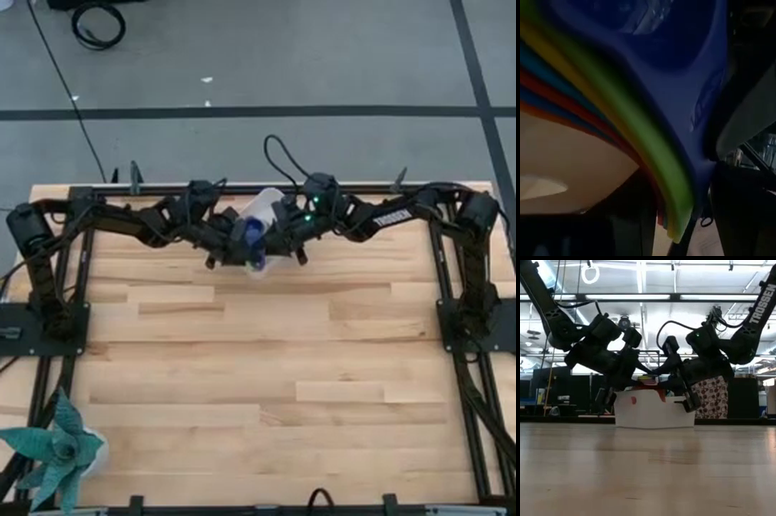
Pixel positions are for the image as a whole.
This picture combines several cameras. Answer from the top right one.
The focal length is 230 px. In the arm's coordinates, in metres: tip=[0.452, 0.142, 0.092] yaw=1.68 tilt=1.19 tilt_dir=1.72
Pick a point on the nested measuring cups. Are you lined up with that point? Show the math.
Nested measuring cups: pixel (649, 135)
Spot straight below the gripper: (544, 144)
Gap right in the image ≈ -0.032 m (as if seen from straight overhead; perspective puts the point's pixel right of the landing spot)
Gap up in the image ≈ 0.028 m
Image right, in the arm's axes = (cos(yaw), sin(yaw)) = (cos(1.68), sin(1.68)) = (-0.109, 0.994)
Image up, in the arm's axes = (-sin(yaw), cos(yaw)) = (-0.994, -0.109)
Move = gap right * image right + gap up * image up = -0.032 * (-0.109, 0.994) + 0.028 * (-0.994, -0.109) = (-0.024, -0.035) m
Goal = tip + move = (0.452, 0.142) + (-0.024, -0.035) = (0.428, 0.107) m
Length of the move = sqrt((-0.024)^2 + (-0.035)^2) = 0.042 m
Lined up (within 0.02 m)? 0.042 >= 0.02, so no
